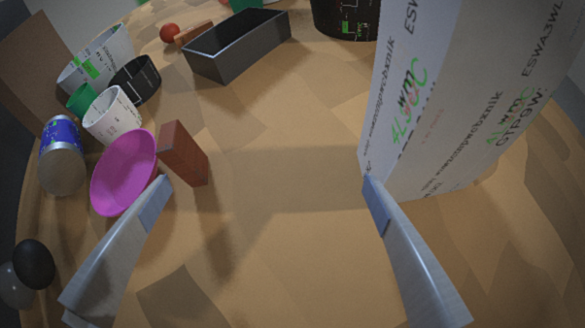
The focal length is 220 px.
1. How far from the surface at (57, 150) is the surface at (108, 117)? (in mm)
77 millimetres
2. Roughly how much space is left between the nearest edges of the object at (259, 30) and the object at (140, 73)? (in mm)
49 millimetres
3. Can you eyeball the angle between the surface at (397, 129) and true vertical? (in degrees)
0°
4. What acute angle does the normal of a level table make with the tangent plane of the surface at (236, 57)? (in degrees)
0°
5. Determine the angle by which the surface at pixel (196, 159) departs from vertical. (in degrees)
0°
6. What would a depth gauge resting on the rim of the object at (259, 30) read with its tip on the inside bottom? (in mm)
37 millimetres
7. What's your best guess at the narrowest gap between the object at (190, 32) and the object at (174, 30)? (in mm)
13 millimetres
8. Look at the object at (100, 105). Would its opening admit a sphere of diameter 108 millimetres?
nope
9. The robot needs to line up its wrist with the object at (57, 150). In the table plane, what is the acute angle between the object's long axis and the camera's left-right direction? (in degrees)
41°
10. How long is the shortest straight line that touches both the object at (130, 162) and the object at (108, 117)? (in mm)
15 millimetres
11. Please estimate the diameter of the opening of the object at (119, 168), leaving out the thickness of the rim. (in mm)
86 millimetres
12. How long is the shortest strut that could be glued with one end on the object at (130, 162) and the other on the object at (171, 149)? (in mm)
22 millimetres
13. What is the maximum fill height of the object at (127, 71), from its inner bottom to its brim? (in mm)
37 millimetres
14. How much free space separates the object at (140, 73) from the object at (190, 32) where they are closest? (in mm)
67 millimetres
